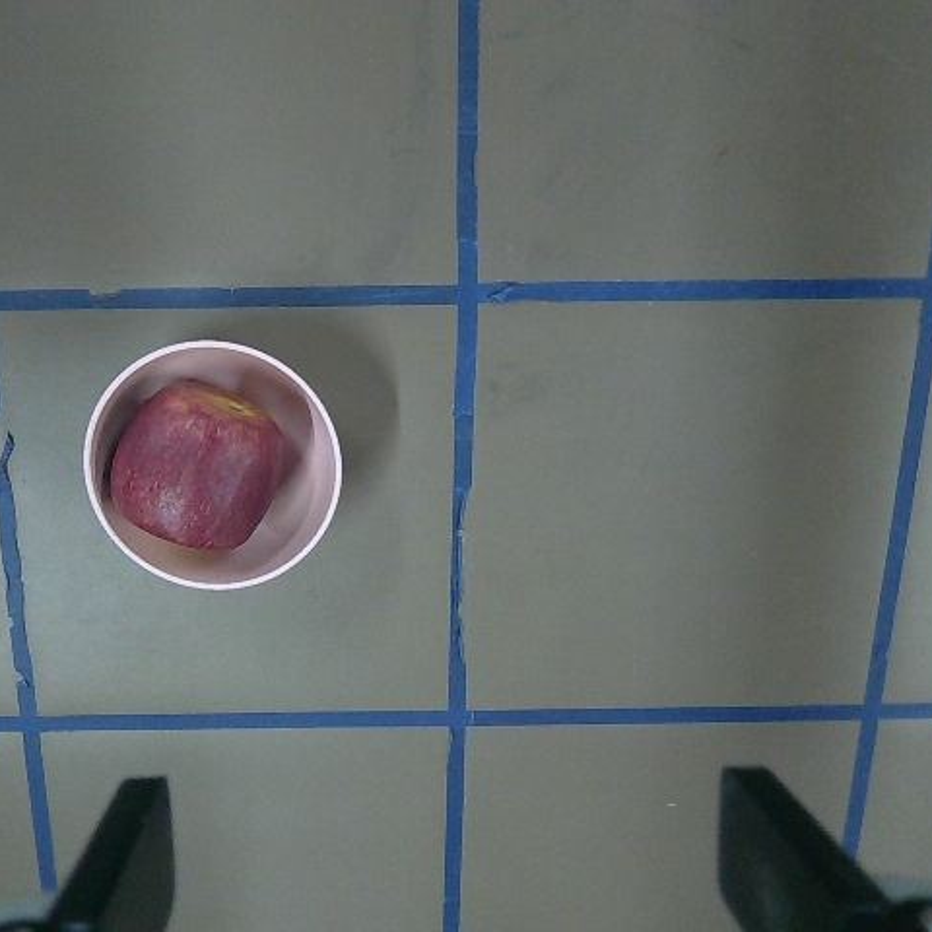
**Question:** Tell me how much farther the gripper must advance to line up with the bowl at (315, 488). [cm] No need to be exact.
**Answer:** About 30 cm, forward only.

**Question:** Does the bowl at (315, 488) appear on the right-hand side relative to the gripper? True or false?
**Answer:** False.

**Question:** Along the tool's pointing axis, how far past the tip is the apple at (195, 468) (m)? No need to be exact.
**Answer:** 0.26 m more.

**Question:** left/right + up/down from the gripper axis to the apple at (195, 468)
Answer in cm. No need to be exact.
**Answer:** It's 10 cm left and 3 cm up.

